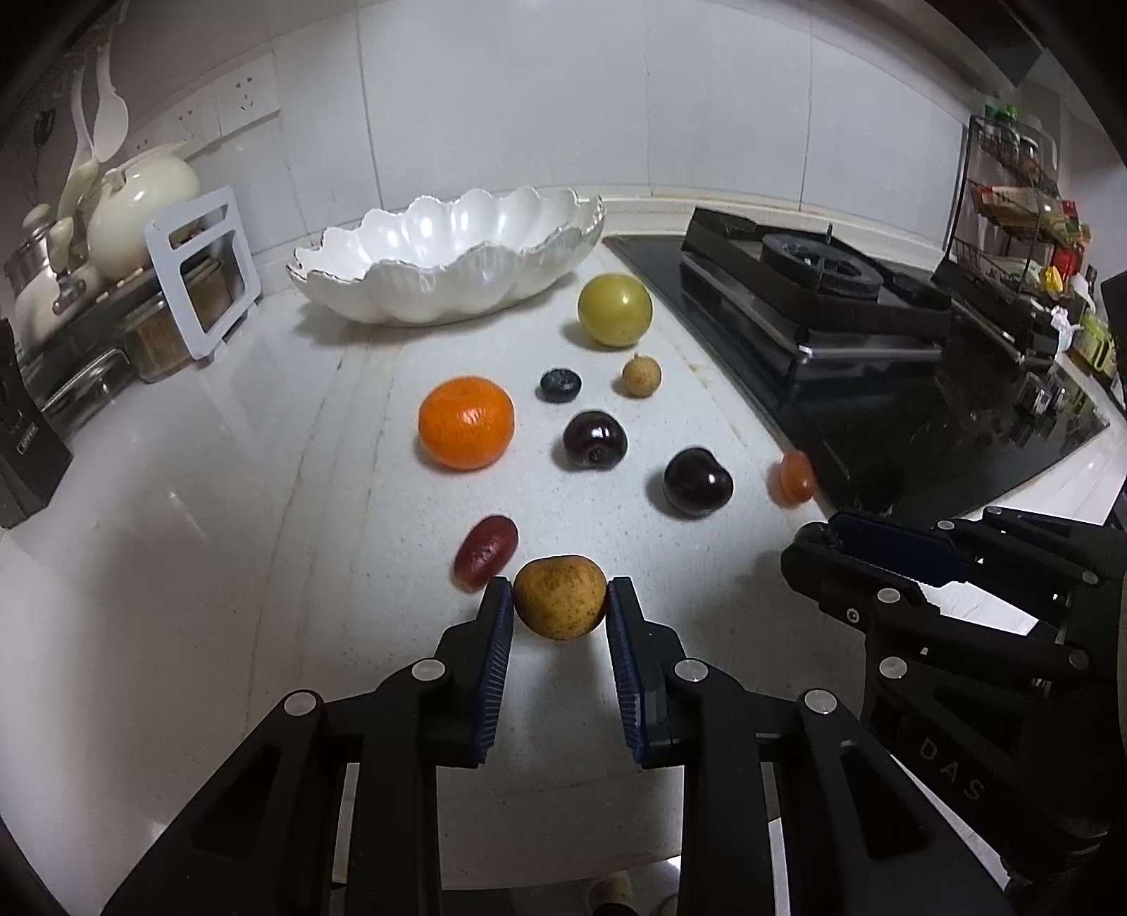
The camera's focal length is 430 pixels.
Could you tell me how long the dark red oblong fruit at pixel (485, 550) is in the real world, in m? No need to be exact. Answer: 0.03m
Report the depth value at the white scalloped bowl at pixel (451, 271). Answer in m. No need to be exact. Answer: 0.24m
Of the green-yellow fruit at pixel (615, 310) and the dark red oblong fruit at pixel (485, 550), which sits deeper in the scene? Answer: the green-yellow fruit
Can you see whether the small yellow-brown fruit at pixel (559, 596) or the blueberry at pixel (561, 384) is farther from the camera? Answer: the blueberry
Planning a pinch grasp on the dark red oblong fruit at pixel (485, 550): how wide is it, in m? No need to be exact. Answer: 0.02m
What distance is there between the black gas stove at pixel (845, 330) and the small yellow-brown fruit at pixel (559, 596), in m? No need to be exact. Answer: 0.28m
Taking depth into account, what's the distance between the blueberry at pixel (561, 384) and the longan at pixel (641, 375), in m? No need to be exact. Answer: 0.04m
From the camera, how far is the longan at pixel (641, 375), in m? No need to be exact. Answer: 0.22m
